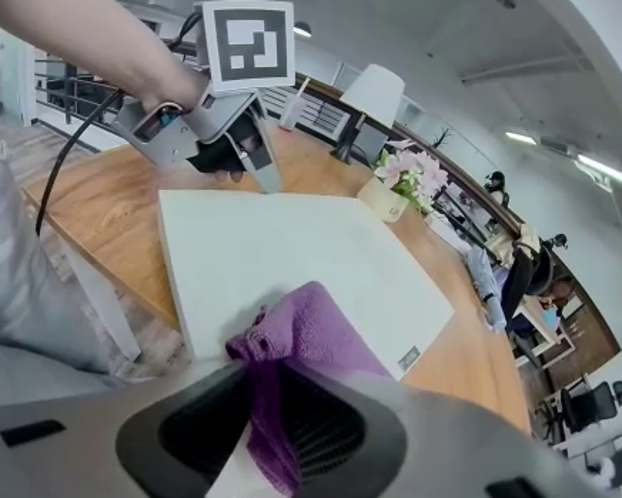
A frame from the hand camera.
<question>What is the depth separation between the purple cloth at (310, 326) and pixel (344, 170), the farther of the two? Answer in a sentence.</question>
<answer>Pixel (344, 170) sits deeper in the scene than the purple cloth at (310, 326), by 24.4 inches.</answer>
<question>How distant is the purple cloth at (310, 326) from pixel (344, 170)? Tell me briefly.</question>
<answer>Straight-line distance, pixel (344, 170) to the purple cloth at (310, 326): 27.9 inches.</answer>
<question>Length of the straight line joining pixel (156, 286) and pixel (161, 210)? Answer in a sentence.</question>
<answer>The direct distance between pixel (156, 286) and pixel (161, 210) works out to 2.8 inches.</answer>
<question>Measure the straight-line distance from pixel (451, 338) to pixel (186, 196). Answer in a sentence.</question>
<answer>The Euclidean distance from pixel (451, 338) to pixel (186, 196) measures 18.1 inches.</answer>
<question>How far back from the lens is pixel (186, 196)? Answer in a sentence.</question>
<answer>Measured from the camera, pixel (186, 196) is 7.2 inches away.</answer>
<question>In terms of depth, which comes first from the camera: pixel (156, 286) or pixel (451, 338)? Answer in a sentence.</question>
<answer>Comparing pixel (156, 286) with pixel (451, 338), the nearer to the camera is pixel (156, 286).</answer>
<question>Length of the straight line joining pixel (72, 227) and pixel (217, 117)? Answer in a sentence.</question>
<answer>Pixel (72, 227) and pixel (217, 117) are 7.9 inches apart.</answer>
<question>distance camera pixel (161, 210)
Answer in a sentence.</question>
<answer>Pixel (161, 210) has a depth from the camera of 6.2 inches.</answer>
